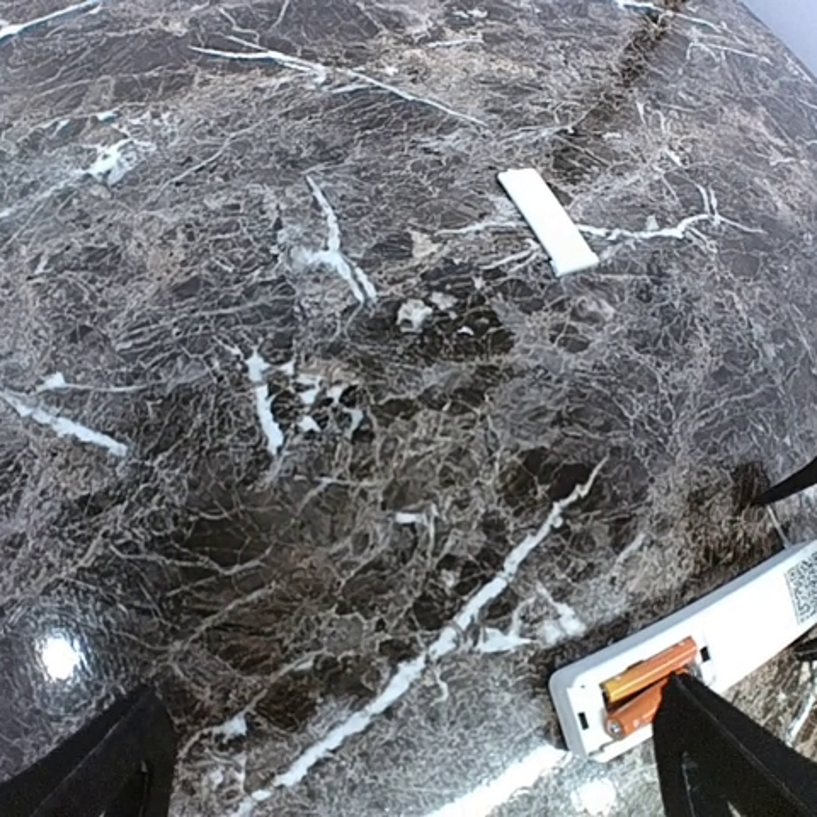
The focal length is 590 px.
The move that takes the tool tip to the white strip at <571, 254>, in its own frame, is 7.6 cm right, 4.8 cm up and 20.8 cm forward.
